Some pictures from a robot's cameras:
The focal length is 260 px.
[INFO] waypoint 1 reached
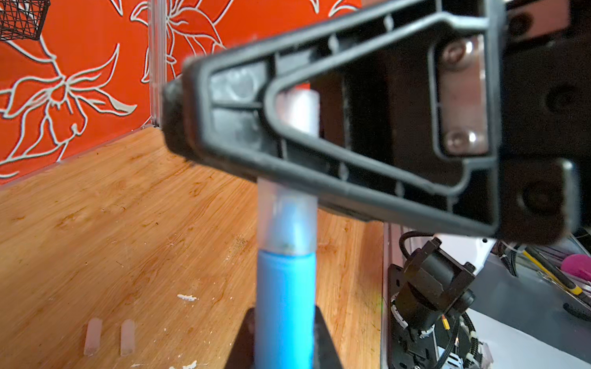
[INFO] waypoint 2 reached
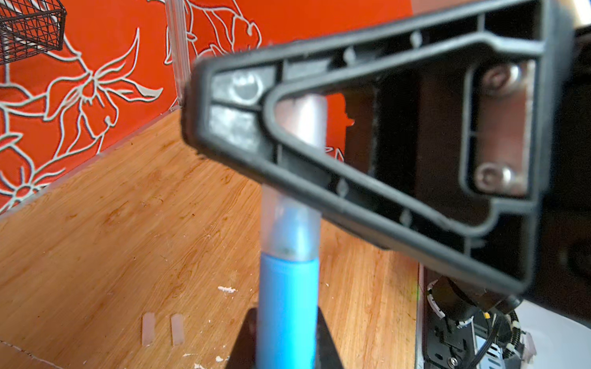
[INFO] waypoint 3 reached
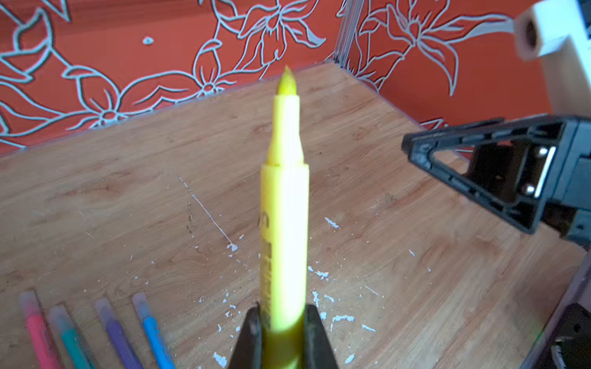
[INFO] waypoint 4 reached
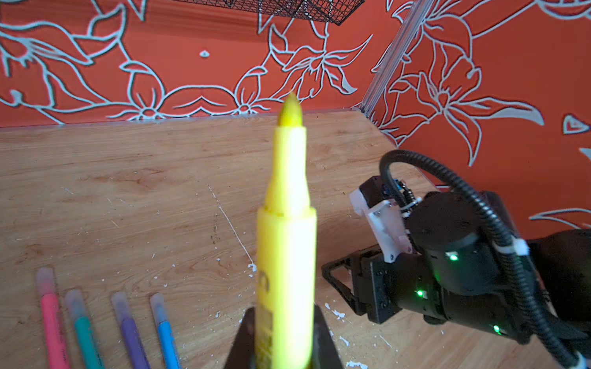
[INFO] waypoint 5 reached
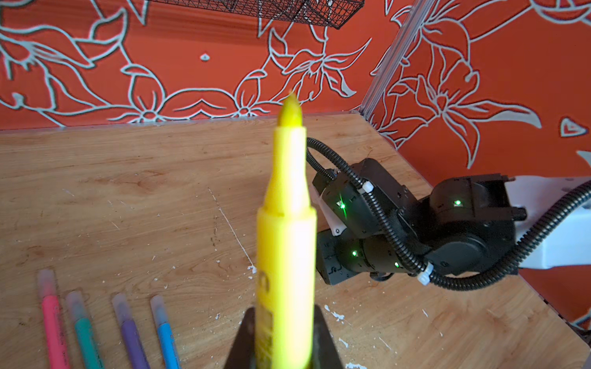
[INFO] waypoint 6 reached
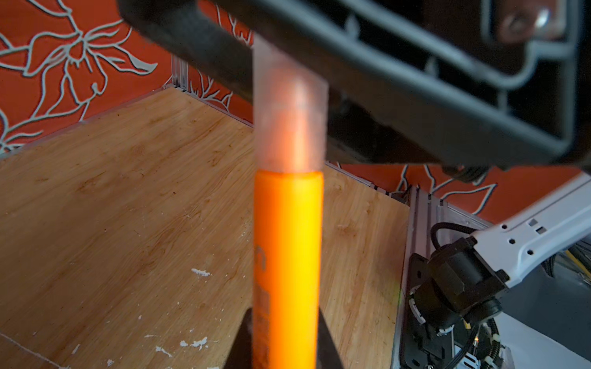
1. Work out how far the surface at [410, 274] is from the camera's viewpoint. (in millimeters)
501 mm.
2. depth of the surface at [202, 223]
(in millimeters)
458 mm.
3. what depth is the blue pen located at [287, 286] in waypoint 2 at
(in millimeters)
64 mm.
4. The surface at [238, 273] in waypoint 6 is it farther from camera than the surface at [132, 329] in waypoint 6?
Yep.
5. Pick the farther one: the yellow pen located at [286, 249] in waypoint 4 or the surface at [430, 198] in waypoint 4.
The surface at [430, 198] in waypoint 4.
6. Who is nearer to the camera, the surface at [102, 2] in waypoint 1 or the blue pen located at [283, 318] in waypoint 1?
The blue pen located at [283, 318] in waypoint 1.
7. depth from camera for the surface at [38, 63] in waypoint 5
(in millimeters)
411 mm.
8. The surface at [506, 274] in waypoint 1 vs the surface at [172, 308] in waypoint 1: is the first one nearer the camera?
Nope.
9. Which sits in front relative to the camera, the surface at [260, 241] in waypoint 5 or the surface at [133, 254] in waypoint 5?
The surface at [260, 241] in waypoint 5.
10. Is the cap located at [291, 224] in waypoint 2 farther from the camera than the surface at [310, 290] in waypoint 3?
Nope.
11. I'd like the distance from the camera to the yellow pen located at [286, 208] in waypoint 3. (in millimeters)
77 mm.
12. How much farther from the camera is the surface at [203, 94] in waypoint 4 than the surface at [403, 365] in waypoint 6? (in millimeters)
212 mm.
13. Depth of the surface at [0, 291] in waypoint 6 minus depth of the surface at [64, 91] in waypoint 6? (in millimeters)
-197 mm.
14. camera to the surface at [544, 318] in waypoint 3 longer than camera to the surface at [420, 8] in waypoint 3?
Nope.
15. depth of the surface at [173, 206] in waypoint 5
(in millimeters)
447 mm.
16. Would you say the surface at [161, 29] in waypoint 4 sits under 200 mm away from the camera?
Nope.
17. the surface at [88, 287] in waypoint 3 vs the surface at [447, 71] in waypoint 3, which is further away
The surface at [447, 71] in waypoint 3.
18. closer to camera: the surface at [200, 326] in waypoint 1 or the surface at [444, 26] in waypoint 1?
The surface at [444, 26] in waypoint 1.
